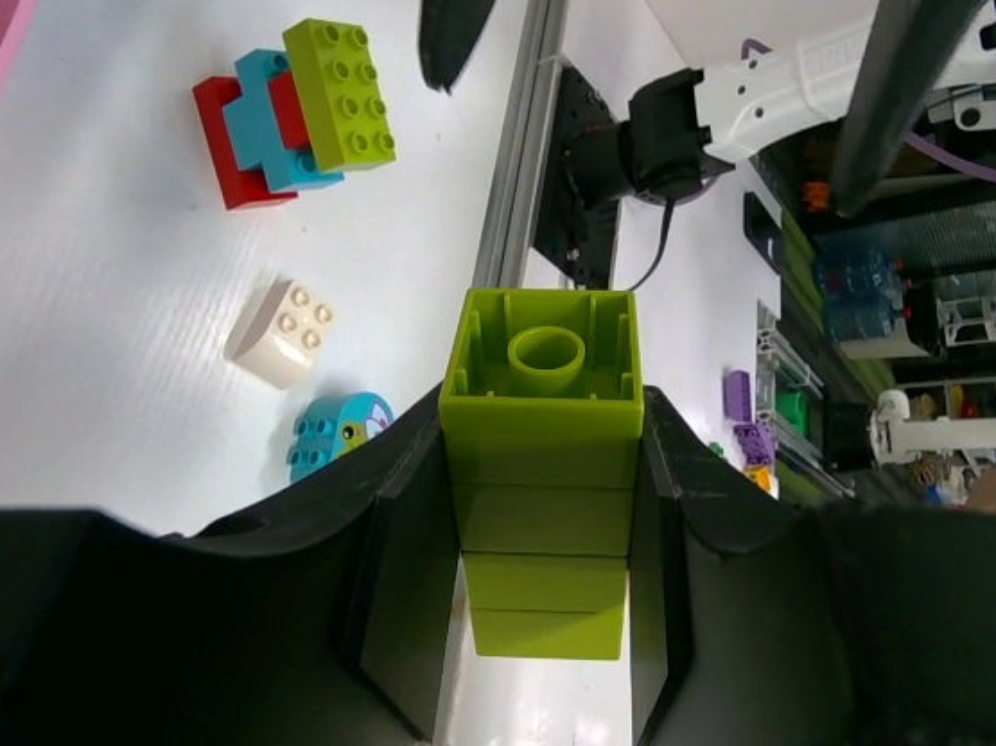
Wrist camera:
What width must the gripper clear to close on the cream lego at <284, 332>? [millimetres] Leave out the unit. 38
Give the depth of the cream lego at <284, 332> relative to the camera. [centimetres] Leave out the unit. 35.6
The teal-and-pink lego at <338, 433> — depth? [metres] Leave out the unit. 0.361
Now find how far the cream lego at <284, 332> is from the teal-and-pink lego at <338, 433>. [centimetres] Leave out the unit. 5.8
